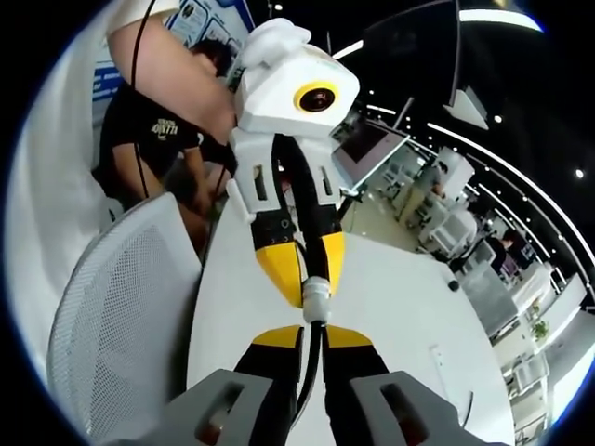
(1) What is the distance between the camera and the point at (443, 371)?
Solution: Looks like 33.6 centimetres.
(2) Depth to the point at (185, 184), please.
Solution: That's 74.0 centimetres.
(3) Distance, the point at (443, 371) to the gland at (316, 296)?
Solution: Roughly 56.4 centimetres in a straight line.
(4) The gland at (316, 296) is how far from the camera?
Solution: Estimated at 12.2 centimetres.
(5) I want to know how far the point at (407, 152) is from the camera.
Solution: The point at (407, 152) sits about 457.5 centimetres away.
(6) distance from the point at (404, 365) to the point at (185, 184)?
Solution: About 100.4 centimetres.
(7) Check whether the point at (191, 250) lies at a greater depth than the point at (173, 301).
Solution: Yes
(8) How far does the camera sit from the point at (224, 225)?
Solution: About 44.8 centimetres from the camera.
